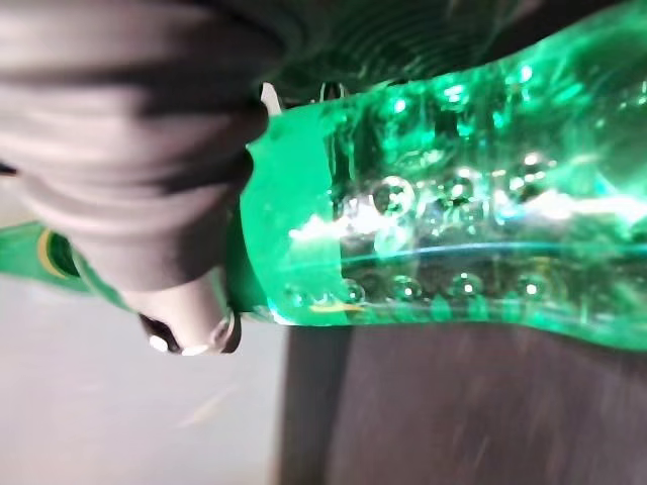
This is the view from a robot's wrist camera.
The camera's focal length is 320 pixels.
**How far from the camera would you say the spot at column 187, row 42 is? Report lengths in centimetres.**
6.7 cm

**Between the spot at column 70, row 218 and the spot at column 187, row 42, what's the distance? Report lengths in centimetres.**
6.2 cm

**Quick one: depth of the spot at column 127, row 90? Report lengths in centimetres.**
6.8 cm

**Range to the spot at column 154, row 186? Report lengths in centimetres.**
8.7 cm

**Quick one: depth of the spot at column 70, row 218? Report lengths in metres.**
0.094 m

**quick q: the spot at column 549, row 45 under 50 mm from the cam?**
Nope

